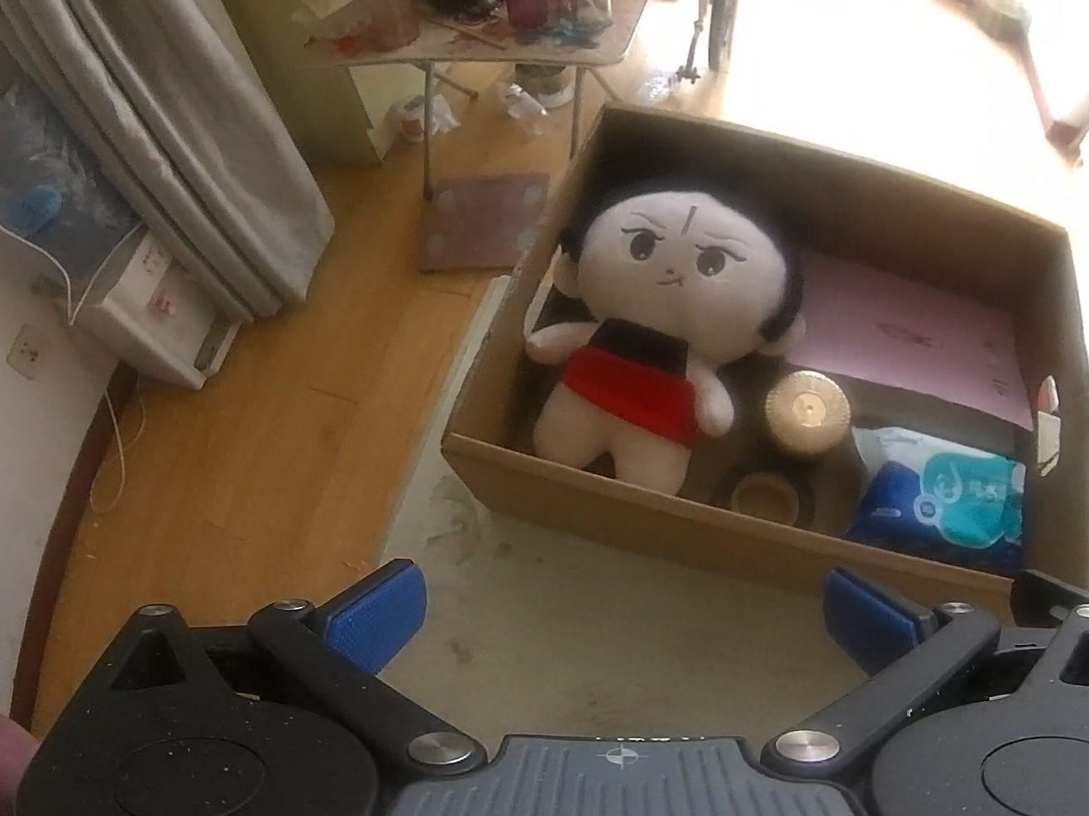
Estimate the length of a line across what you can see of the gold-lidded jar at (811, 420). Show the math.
True size: about 4.9 cm
Opposite edges: (776, 382), (835, 445)
Size in pixels = sqrt((835 - 776)^2 + (445 - 382)^2) = 86 px
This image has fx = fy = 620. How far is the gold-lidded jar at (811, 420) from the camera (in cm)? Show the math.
Depth = focal length * true size / size in pixels = 620 * 4.9 / 86 = 35.3 cm
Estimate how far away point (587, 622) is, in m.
0.35
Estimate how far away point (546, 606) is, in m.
0.35
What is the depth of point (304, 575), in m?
0.86
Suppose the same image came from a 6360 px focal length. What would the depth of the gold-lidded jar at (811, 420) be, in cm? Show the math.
Depth = focal length * true size / size in pixels = 6360 * 4.9 / 86 = 362.4 cm
